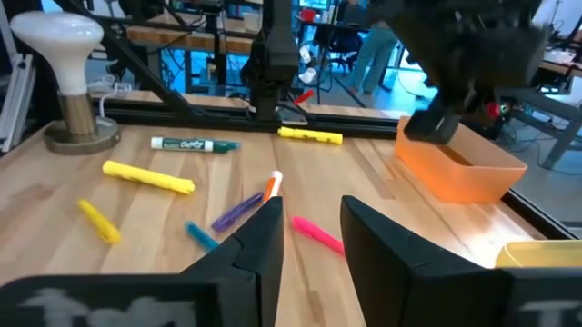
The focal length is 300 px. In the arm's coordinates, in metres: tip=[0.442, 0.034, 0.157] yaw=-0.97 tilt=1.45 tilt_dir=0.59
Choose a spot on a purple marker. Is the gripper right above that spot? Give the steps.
Purple marker: pixel (238, 211)
Going straight down, the gripper lands: below the image
Offset right in the image ≈ -0.055 m
Offset up in the image ≈ 0.193 m
Image right, in the arm's axes = (cos(yaw), sin(yaw)) = (cos(-0.97), sin(-0.97)) = (0.565, -0.825)
Image up, in the arm's axes = (-sin(yaw), cos(yaw)) = (0.825, 0.565)
Move = offset right * image right + offset up * image up = -0.055 * (0.565, -0.825) + 0.193 * (0.825, 0.565) = (0.128, 0.154) m
Target = tip + move = (0.442, 0.034) + (0.128, 0.154) = (0.570, 0.188) m
Length of the move = sqrt(0.128^2 + 0.154^2) = 0.200 m
Lined up (within 0.02 m)? 0.200 >= 0.02, so no
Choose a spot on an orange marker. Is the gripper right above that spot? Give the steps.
Orange marker: pixel (271, 187)
Going straight down, the gripper lands: below the image
Offset right in the image ≈ -0.020 m
Offset up in the image ≈ 0.239 m
Image right, in the arm's axes = (cos(yaw), sin(yaw)) = (cos(-0.97), sin(-0.97)) = (0.565, -0.825)
Image up, in the arm's axes = (-sin(yaw), cos(yaw)) = (0.825, 0.565)
Move = offset right * image right + offset up * image up = -0.020 * (0.565, -0.825) + 0.239 * (0.825, 0.565) = (0.186, 0.152) m
Target = tip + move = (0.442, 0.034) + (0.186, 0.152) = (0.628, 0.186) m
Length of the move = sqrt(0.186^2 + 0.152^2) = 0.240 m
Lined up (within 0.02 m)? 0.240 >= 0.02, so no
